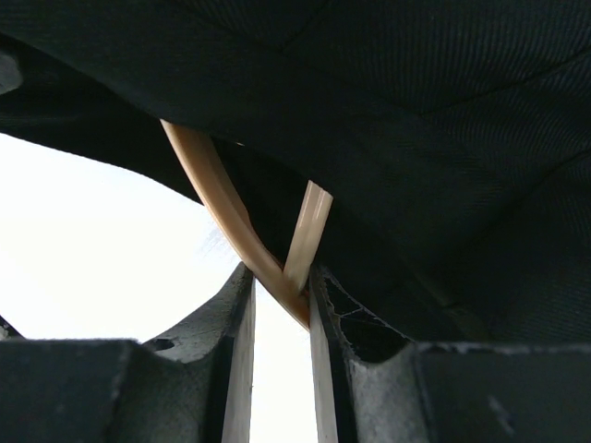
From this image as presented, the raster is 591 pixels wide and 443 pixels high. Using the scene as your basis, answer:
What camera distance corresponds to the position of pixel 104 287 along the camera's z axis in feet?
0.58

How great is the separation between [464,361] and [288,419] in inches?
6.46

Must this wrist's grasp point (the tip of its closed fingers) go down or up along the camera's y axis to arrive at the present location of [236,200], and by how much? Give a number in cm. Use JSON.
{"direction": "up", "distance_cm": 2.4}

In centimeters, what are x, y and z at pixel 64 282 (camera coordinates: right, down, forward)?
(-10.7, 2.8, 18.1)

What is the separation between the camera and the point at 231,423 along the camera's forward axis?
81 millimetres

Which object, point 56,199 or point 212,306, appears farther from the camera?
point 56,199

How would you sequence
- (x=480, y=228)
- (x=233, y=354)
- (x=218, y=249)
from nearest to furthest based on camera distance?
(x=233, y=354), (x=480, y=228), (x=218, y=249)

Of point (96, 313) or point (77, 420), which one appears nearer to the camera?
point (77, 420)

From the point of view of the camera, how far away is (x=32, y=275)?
183mm

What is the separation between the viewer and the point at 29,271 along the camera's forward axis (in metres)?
0.18

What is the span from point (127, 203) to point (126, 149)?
0.03 meters

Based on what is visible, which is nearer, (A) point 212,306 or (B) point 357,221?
(A) point 212,306

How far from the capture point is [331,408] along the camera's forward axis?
0.08 m

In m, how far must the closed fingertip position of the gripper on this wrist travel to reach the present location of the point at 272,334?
0.04

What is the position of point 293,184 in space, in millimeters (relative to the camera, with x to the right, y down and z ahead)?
(-1, -13, 142)

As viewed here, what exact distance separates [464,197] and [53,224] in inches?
6.65

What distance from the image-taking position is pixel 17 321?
0.627 feet

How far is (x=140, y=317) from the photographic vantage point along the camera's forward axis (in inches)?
7.02

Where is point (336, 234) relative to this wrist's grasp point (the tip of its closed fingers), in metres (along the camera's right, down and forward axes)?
(0.020, -0.012, -0.005)

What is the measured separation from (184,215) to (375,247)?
0.08 metres

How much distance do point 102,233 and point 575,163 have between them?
17.7 centimetres

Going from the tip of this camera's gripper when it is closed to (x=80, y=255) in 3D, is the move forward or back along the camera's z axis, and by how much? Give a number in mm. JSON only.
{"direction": "forward", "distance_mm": 26}

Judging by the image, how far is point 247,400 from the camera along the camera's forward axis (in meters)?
0.11

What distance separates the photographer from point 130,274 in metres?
0.17

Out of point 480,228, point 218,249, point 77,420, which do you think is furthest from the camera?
point 218,249

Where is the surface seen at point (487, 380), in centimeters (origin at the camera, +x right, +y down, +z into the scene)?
(1.6, 1.3, 3.3)
